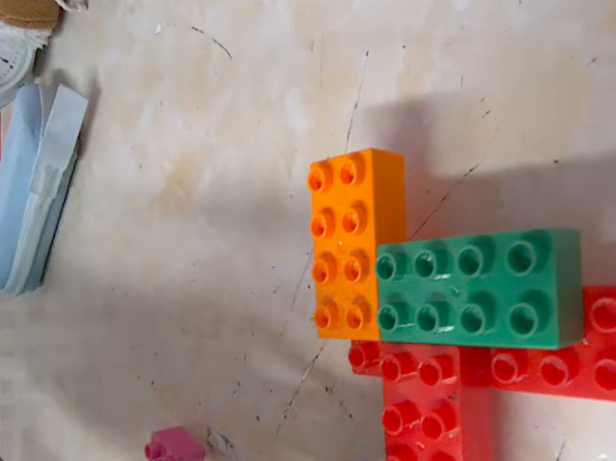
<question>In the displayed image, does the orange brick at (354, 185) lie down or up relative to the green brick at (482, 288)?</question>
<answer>up</answer>
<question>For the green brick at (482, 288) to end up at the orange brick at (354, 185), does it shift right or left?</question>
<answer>left</answer>
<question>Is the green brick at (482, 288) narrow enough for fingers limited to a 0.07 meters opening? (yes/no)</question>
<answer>yes</answer>
